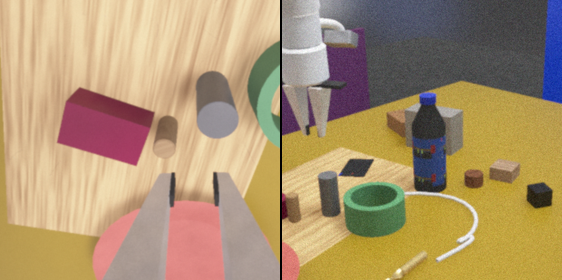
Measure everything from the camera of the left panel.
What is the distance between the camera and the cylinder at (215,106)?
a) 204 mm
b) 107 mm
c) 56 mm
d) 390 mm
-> a
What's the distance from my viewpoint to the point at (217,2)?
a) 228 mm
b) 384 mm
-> a
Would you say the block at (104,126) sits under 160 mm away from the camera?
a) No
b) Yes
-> a
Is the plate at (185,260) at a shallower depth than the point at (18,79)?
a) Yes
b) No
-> b
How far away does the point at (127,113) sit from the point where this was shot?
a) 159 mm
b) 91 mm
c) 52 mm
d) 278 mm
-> d
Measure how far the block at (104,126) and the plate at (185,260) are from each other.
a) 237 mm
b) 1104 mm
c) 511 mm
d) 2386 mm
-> a
